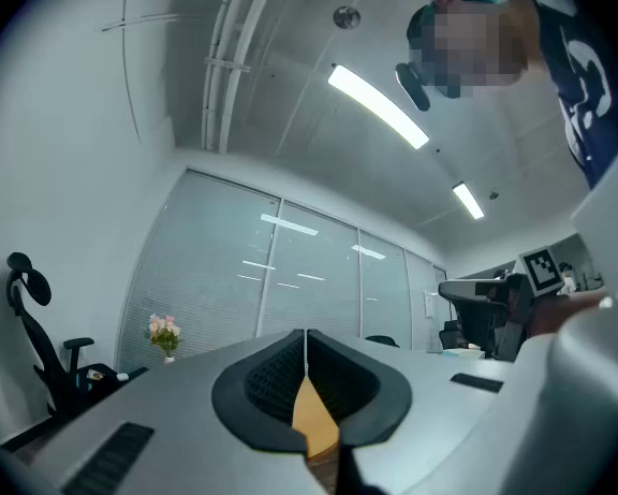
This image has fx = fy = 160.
Query: At what distance from the camera does the point at (393,155) appear, in cm?
Result: 238
Query: Which is the closer of the two, the point at (184,244) or the point at (420,263)?
Result: point at (184,244)
Query: Quick one: the point at (196,271) or the point at (248,131), which is farther out from the camera?
Result: point at (248,131)
Query: what depth is the point at (440,227) at
Give it in cm.
Result: 358
